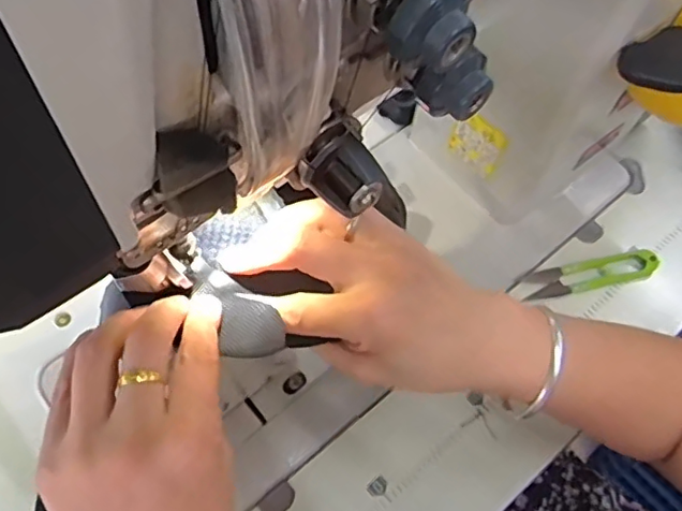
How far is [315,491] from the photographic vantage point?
441mm

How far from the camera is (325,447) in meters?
0.452

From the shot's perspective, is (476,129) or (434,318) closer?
(434,318)

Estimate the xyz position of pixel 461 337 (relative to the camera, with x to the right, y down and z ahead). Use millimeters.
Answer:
(58, 39, 300)

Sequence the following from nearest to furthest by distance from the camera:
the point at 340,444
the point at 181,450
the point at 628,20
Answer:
the point at 181,450 → the point at 628,20 → the point at 340,444

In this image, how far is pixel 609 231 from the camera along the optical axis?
0.557 m

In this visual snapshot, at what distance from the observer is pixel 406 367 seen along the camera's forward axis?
0.293 metres

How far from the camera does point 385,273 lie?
284mm

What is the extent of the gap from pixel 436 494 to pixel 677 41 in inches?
13.03

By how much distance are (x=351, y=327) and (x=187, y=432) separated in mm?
85

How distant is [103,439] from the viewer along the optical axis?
0.742 ft

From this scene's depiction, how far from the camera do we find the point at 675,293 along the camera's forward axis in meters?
0.572

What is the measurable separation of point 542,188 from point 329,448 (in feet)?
0.997

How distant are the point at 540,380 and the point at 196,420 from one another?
7.20 inches

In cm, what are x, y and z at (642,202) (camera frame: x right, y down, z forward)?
(27.2, -4.8, 56.5)

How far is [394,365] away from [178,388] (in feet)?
0.327

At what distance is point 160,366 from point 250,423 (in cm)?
22.3

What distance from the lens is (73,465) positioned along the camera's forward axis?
0.229 metres

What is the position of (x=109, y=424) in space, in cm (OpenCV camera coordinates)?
(-8.4, 6.2, 23.0)

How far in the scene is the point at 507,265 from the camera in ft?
1.768

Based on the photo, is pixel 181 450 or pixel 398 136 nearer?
pixel 181 450

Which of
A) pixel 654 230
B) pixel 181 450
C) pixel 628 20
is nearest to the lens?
pixel 181 450

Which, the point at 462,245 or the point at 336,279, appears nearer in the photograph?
the point at 336,279
